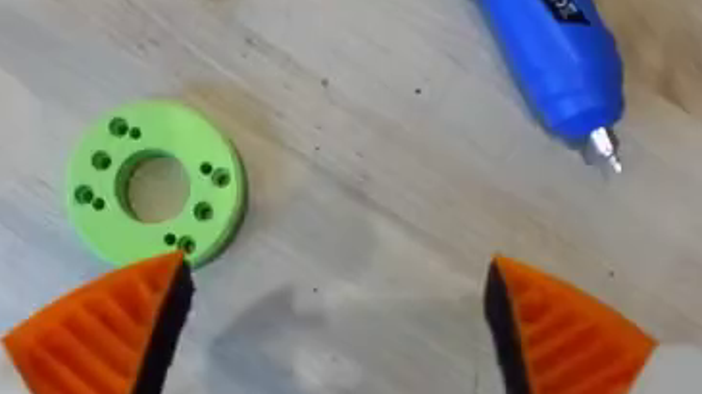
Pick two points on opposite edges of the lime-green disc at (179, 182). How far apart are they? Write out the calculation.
Real size: about 8.9 cm
Edge pixels: (68, 180), (245, 184)
Apparent size = sqrt((245 - 68)^2 + (184 - 180)^2) = 177 px
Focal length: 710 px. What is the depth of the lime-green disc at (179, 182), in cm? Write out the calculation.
Distance = focal length * real size / apparent size = 710 * 8.9 / 177 = 35.7 cm
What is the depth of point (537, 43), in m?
0.34
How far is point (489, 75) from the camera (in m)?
0.38
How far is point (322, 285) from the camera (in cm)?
37.1
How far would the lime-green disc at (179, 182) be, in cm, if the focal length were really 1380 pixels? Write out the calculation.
Distance = focal length * real size / apparent size = 1380 * 8.9 / 177 = 69.4 cm
